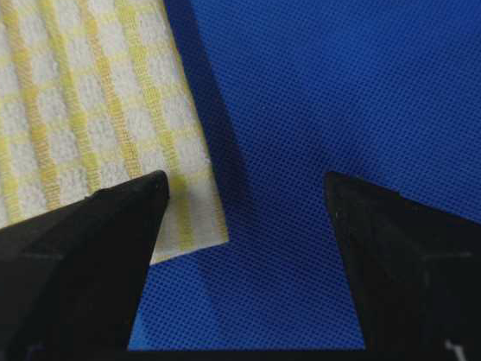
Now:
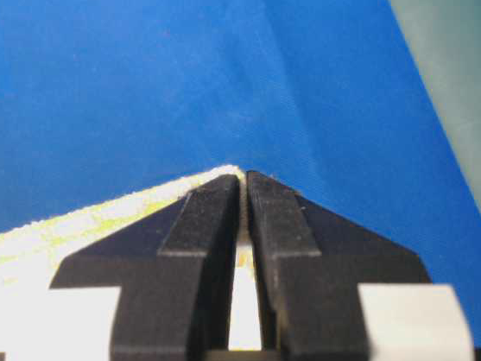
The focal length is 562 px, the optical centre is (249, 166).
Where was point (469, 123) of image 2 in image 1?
out of view
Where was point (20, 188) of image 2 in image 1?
out of view
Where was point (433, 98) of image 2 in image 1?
out of view
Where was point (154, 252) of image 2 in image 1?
on the gripper
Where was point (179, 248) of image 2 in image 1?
on the gripper
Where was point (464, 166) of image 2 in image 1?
out of view
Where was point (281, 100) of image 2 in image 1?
out of view
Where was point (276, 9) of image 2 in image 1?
out of view
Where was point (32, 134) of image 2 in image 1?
out of view
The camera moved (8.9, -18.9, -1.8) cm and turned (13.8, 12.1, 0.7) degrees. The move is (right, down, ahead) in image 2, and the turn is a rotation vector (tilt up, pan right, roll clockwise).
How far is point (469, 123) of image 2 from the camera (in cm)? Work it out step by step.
Same point in image 1: out of view, so can't triangulate
Depth by eye ≈ 30.2 cm
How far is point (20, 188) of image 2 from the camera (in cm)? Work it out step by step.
Same point in image 1: out of view, so can't triangulate
Depth by eye ≈ 26.7 cm
